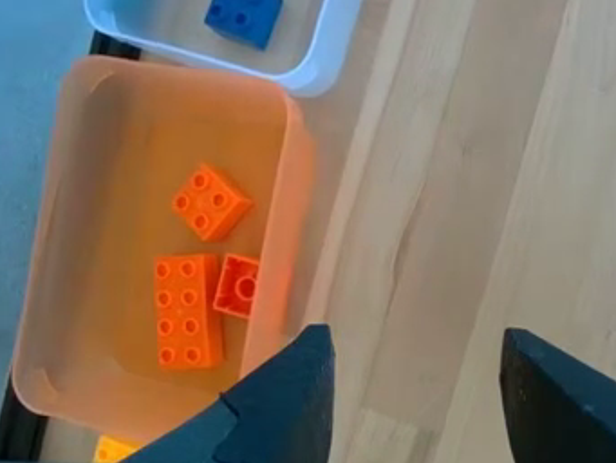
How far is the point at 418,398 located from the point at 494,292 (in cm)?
7.3

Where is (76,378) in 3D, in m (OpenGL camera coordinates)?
(-0.144, -0.093, -0.377)

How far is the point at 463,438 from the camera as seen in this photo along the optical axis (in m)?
0.31

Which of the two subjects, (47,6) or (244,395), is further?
(47,6)

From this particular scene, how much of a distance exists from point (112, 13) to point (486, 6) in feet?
0.69

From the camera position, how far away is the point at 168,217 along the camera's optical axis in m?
0.37

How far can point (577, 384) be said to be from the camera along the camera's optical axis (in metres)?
0.08

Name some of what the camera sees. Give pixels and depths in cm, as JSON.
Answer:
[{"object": "orange tub", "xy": [159, 250], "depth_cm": 37.1}]

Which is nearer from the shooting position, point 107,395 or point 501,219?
point 501,219

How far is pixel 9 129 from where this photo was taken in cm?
139.8

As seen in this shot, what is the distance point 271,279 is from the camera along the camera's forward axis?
318 millimetres

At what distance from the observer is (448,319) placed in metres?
0.32

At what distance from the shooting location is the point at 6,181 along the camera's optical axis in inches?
54.74

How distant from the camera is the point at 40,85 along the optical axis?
1380mm

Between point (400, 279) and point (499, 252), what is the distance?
0.186 feet

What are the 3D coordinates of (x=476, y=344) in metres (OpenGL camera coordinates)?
(0.092, -0.062, -0.311)

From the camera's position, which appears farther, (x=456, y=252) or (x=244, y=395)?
(x=456, y=252)

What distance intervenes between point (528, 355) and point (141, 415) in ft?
1.07
